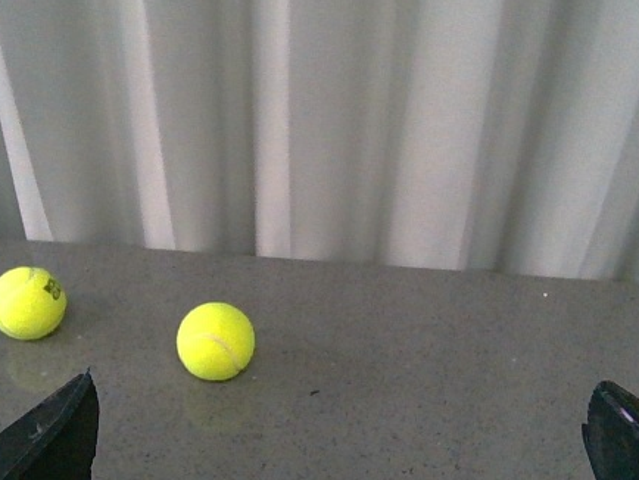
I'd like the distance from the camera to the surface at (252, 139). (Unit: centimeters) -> about 66.6cm
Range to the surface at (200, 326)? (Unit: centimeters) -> about 48.9cm
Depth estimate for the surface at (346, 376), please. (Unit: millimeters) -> about 529mm
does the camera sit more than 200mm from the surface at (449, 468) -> yes
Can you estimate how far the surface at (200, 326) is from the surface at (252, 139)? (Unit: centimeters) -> about 25.9cm
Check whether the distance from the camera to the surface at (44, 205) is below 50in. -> yes
